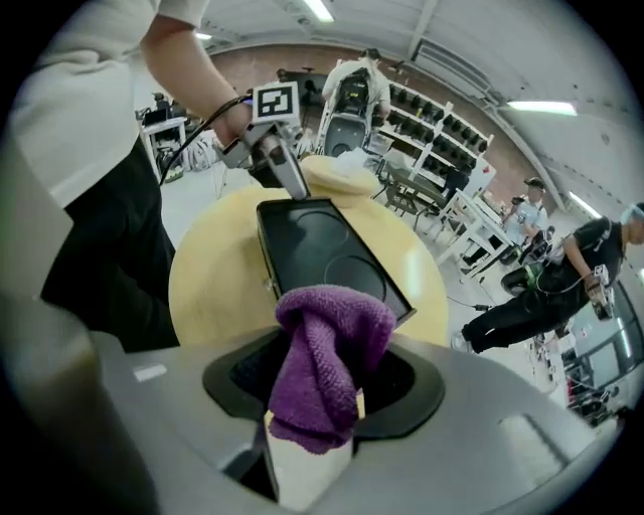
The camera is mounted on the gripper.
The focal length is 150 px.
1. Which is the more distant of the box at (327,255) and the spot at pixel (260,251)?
The spot at pixel (260,251)
